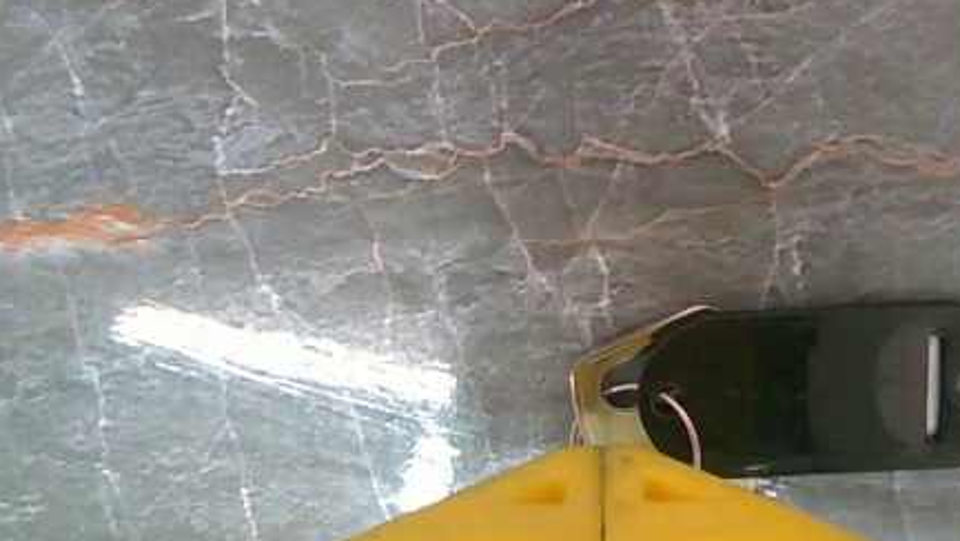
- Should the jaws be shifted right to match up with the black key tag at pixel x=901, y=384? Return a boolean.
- True
